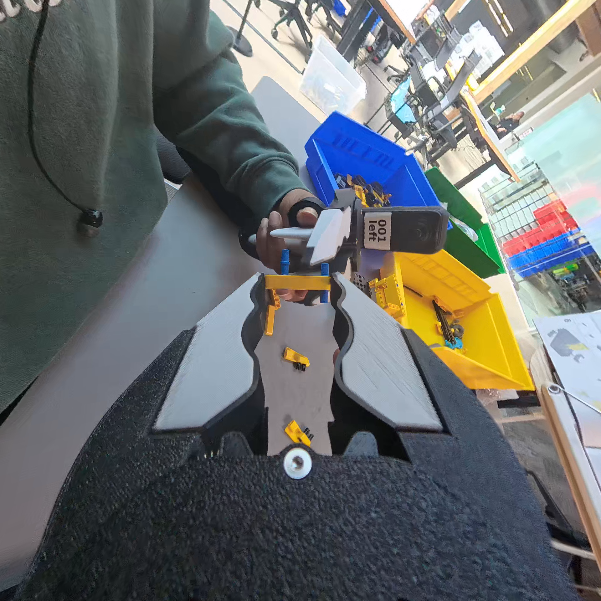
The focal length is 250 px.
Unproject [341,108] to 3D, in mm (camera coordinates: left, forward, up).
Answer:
(-374, 2291, 1742)

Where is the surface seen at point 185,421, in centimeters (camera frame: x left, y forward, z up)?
(2.9, 6.3, -3.0)

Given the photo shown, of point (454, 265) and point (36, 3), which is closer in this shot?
point (36, 3)

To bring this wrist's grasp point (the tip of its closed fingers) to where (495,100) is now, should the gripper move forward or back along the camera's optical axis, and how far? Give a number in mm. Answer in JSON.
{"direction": "forward", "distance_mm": 4806}

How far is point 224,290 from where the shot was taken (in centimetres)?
29.8

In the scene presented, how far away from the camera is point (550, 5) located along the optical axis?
14.022ft

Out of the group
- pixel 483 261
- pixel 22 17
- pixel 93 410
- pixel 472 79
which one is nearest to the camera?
pixel 22 17

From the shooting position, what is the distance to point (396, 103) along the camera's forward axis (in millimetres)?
2121

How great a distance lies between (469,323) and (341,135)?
49.6 centimetres

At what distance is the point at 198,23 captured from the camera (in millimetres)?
255

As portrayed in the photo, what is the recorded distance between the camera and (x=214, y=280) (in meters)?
0.295

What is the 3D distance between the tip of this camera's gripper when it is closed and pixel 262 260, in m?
0.112

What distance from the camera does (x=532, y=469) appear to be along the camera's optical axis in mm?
1964

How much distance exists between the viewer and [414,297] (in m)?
0.547

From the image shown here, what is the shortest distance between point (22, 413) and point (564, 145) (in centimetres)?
648.5

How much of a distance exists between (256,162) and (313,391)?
0.289 m

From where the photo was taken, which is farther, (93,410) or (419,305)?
(419,305)

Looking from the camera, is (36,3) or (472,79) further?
(472,79)

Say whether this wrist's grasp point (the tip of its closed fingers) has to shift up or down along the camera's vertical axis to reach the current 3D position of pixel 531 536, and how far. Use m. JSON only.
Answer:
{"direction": "down", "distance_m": 0.057}

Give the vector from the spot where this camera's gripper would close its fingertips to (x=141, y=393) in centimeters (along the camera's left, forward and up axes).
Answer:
(4.4, -8.3, -4.0)

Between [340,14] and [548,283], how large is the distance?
5.462 metres

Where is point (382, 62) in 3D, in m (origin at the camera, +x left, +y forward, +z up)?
(-1.266, 3.900, 3.687)

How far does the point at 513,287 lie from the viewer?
3927 millimetres

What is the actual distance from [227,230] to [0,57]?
0.227m

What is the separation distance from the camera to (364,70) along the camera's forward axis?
3.395m

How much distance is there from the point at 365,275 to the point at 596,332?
325mm

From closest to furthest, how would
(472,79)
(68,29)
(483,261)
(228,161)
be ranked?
(68,29)
(228,161)
(483,261)
(472,79)
